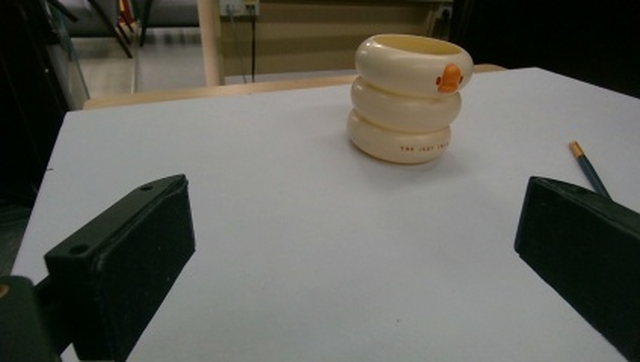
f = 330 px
- Do you think pixel (49, 181) or pixel (110, 82) is closer to the camera?
- pixel (49, 181)
- Pixel (21, 41) — depth?
- 40.6 inches
- How far is pixel (287, 55) from where the picture was taken?
- 63.0 inches
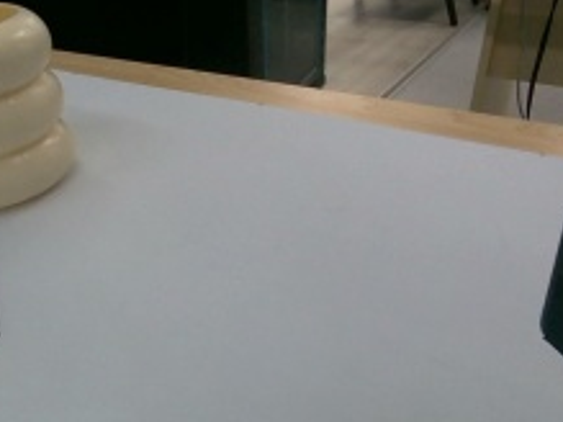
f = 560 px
- Do you think pixel (332, 315) or pixel (194, 37) is closer to the camera?
- pixel (332, 315)
- Pixel (335, 420) — depth?
- 7.6 inches
- How far is pixel (340, 39) from where the picture was taken?
- 120.5 inches
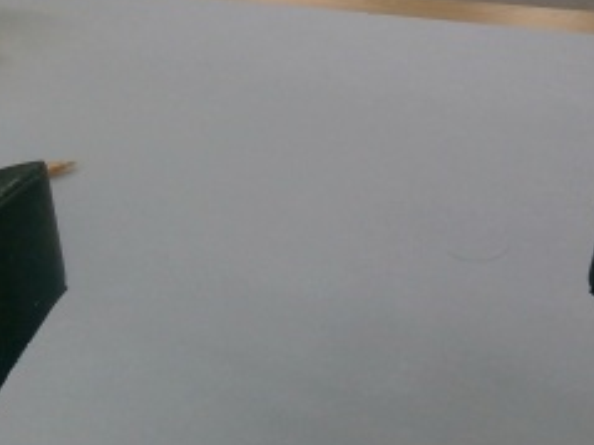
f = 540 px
- Do you think pixel (165, 381) or pixel (294, 41) is closer to the camera?
- pixel (165, 381)
- Pixel (463, 150) — depth?
- 10.8 inches
- How far is pixel (562, 38) from where the picture was taken?
- 14.3 inches
